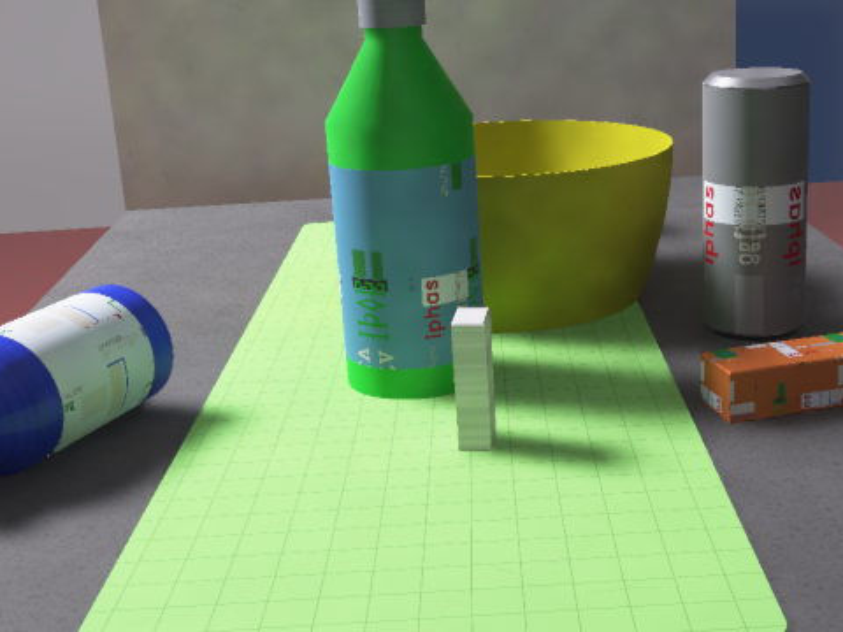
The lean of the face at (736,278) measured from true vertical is 0 deg.
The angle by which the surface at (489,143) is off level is 86 deg.
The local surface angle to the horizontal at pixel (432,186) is 90 deg.
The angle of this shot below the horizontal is 17 deg.
